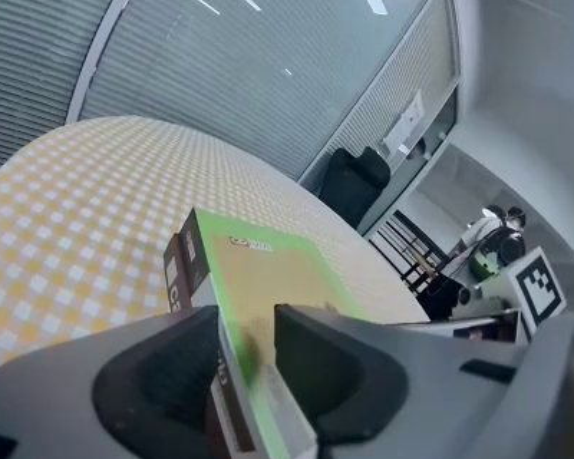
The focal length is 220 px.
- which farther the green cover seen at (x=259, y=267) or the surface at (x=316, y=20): the surface at (x=316, y=20)
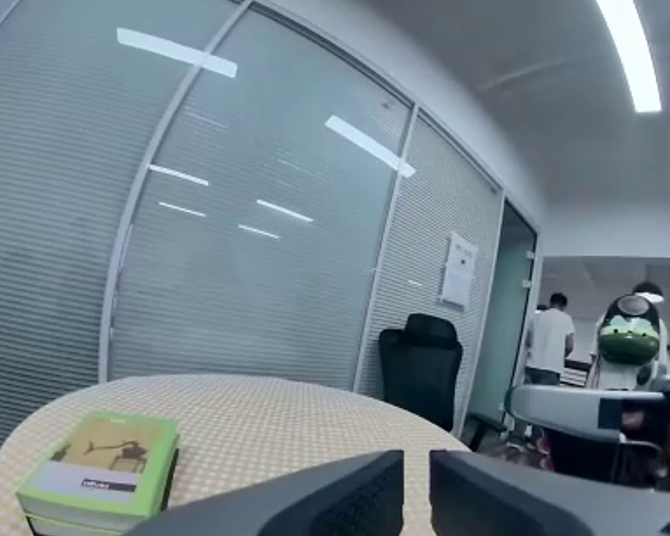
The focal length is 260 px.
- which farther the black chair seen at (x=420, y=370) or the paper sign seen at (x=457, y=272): the paper sign
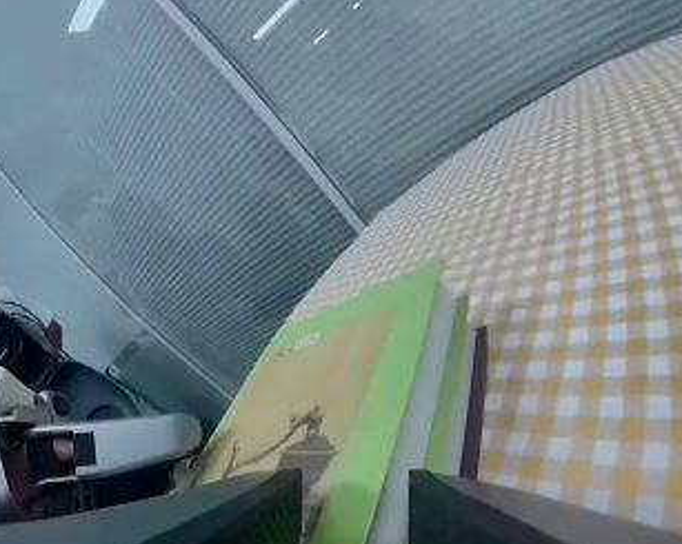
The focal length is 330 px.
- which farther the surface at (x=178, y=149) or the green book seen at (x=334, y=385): the surface at (x=178, y=149)
